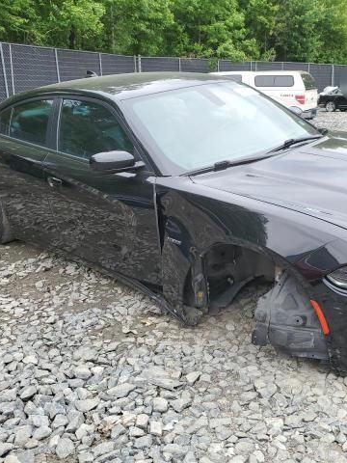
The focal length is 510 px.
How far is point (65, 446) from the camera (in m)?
2.387
